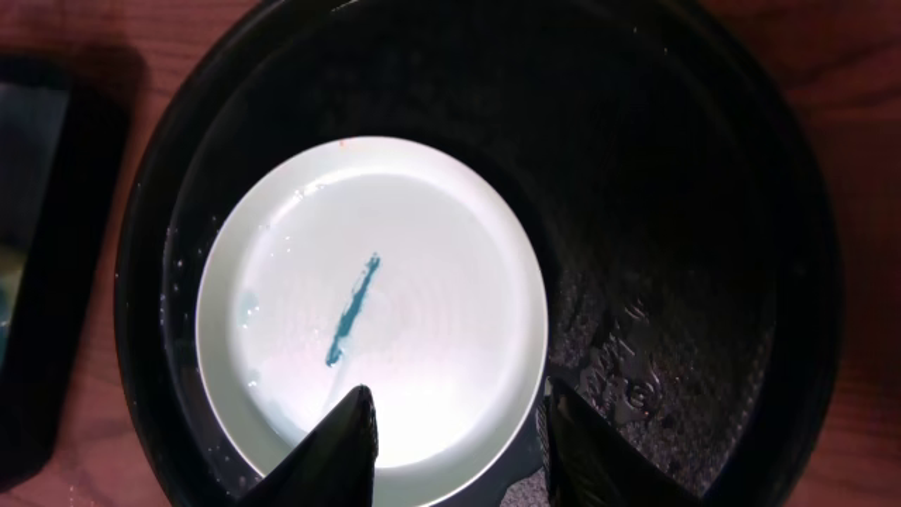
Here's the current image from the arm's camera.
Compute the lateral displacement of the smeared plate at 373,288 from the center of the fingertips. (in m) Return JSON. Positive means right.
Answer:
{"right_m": -0.039}
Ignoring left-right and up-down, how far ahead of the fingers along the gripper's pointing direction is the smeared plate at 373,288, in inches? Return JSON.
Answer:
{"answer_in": 5.4}
